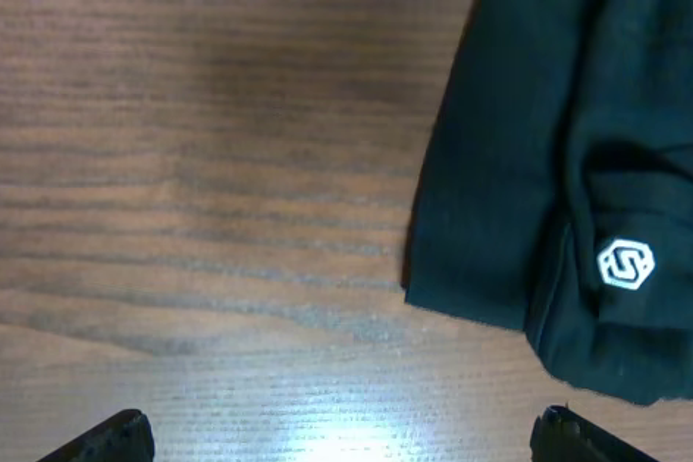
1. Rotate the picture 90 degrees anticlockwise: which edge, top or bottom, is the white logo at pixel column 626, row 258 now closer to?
top
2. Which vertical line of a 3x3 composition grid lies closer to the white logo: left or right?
right
